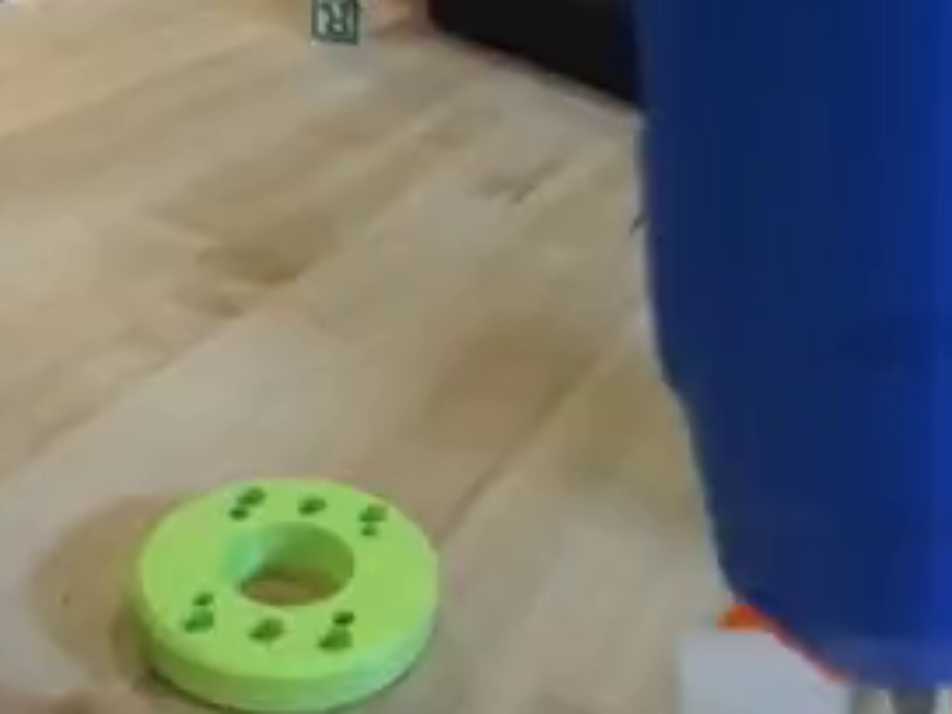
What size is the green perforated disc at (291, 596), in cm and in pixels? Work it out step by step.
Actual size ≈ 8.6 cm
Opposite edges: (134, 596), (435, 596)
Size in pixels = 435 - 134 = 301 px
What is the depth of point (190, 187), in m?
0.62
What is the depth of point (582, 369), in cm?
54.3
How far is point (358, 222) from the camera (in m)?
0.62
